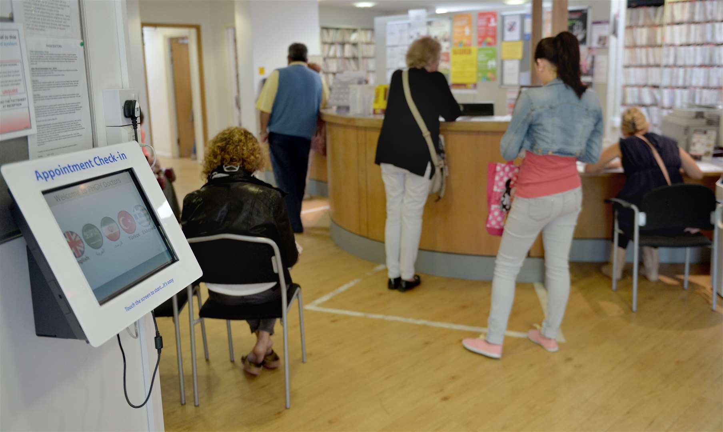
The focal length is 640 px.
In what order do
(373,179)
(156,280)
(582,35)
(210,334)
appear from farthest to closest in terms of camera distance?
(582,35)
(373,179)
(210,334)
(156,280)

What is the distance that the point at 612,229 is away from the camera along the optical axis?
4.56 meters

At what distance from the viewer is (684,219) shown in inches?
148

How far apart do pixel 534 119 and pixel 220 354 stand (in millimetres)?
1952

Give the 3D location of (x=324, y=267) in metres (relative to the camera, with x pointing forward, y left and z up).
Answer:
(4.73, 0.27, -0.38)

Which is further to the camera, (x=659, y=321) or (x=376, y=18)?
(x=376, y=18)

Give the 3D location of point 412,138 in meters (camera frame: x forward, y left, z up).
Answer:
(3.81, -0.30, 0.46)

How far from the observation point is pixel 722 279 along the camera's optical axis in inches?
144

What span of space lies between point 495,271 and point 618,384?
0.75 metres

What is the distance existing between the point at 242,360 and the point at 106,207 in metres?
1.77

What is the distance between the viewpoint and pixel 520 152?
3090 mm

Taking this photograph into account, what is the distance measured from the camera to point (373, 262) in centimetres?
480

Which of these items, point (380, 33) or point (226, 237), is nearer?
point (226, 237)

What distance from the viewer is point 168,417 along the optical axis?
2748 millimetres

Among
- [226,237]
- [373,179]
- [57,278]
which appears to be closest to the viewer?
[57,278]

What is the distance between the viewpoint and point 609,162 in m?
4.23

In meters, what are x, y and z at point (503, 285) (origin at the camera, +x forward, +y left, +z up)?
(3.14, -0.69, -0.34)

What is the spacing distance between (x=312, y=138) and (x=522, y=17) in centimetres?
276

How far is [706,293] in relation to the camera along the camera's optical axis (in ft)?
13.4

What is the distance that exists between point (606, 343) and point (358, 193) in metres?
2.12

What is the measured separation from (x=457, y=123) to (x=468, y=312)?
1.20 meters

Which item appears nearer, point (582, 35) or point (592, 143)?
point (592, 143)

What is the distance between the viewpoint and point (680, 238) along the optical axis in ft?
12.5
